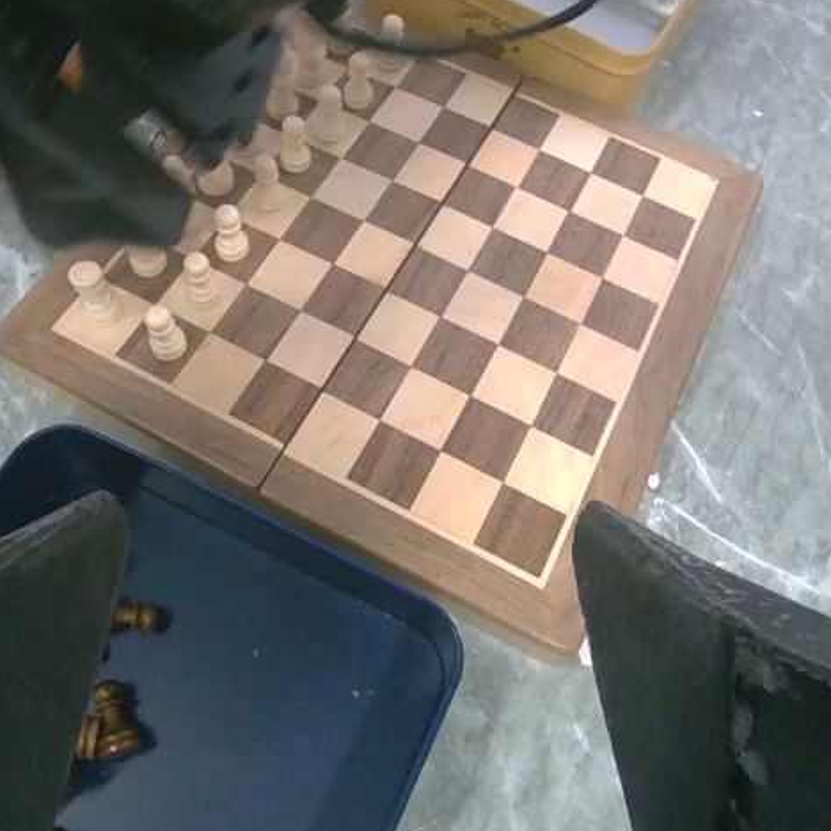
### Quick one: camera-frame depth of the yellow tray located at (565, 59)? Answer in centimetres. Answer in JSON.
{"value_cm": 42.1}

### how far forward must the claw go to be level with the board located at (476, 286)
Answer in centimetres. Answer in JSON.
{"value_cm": 20.4}

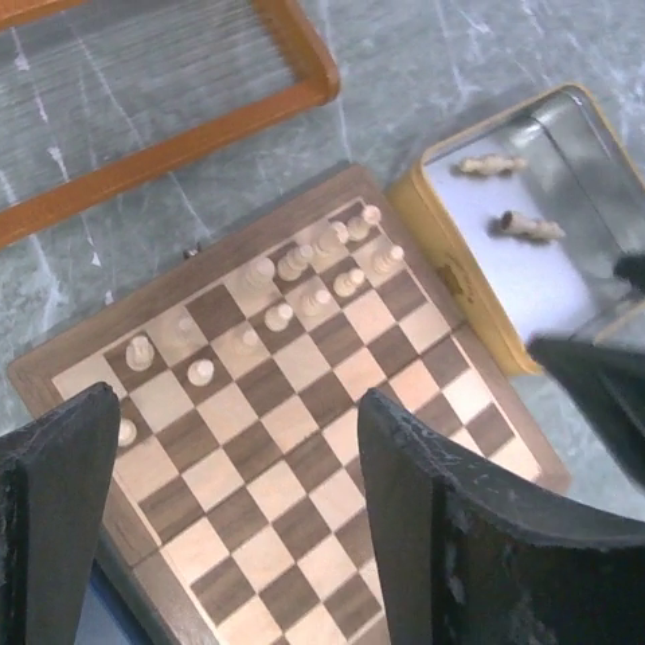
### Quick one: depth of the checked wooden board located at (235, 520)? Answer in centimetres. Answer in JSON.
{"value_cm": 36.4}

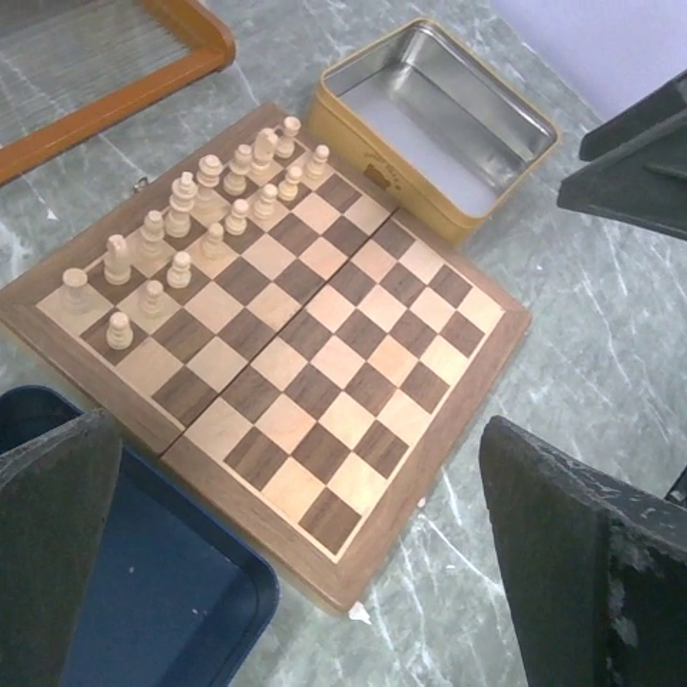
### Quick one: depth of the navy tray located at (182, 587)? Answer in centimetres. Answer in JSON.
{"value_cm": 35.9}

